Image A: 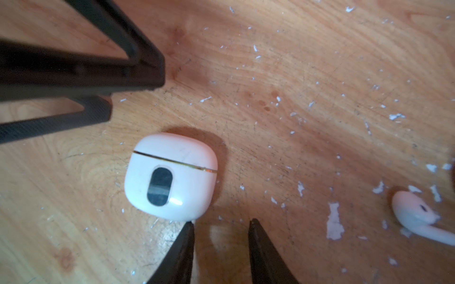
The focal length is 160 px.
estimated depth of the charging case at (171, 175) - 8.9 cm.
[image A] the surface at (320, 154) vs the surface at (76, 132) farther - The surface at (76, 132).
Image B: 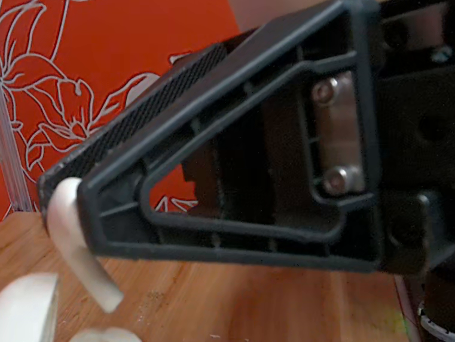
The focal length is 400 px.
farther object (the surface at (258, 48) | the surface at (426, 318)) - The surface at (426, 318).
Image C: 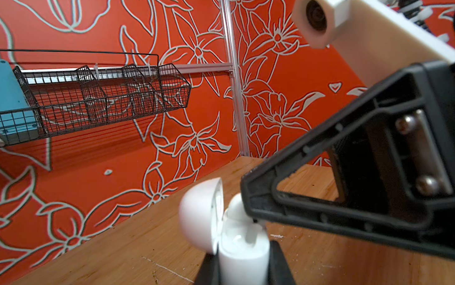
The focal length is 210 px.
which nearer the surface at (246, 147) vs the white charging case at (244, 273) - The white charging case at (244, 273).
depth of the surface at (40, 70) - 49.7 cm.
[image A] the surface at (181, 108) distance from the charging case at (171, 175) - 5.1 cm.
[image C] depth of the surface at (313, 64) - 72.9 cm.
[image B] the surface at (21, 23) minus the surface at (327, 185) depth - 64.5 cm.
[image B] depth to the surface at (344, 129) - 11.5 cm.
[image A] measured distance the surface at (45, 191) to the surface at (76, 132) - 4.6 cm.
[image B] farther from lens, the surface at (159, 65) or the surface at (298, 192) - The surface at (159, 65).
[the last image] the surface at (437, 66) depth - 7.1 cm.
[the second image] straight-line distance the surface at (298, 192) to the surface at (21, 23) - 83.3 cm.
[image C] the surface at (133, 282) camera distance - 42.0 cm.
